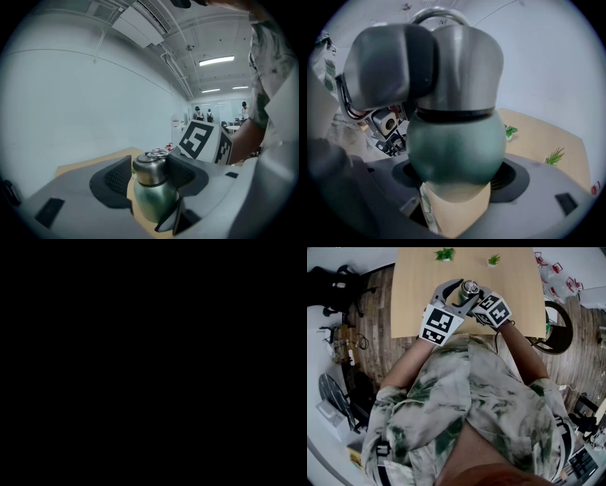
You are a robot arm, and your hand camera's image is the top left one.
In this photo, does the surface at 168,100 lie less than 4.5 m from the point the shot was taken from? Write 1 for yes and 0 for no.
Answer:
1
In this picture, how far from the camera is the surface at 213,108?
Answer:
roughly 4.31 m
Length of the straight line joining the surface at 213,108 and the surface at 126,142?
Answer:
roughly 6.31 m
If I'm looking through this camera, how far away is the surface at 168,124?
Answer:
roughly 2.40 m
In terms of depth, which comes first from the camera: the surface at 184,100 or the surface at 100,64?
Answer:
the surface at 100,64
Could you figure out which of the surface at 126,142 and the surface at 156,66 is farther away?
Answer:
the surface at 156,66
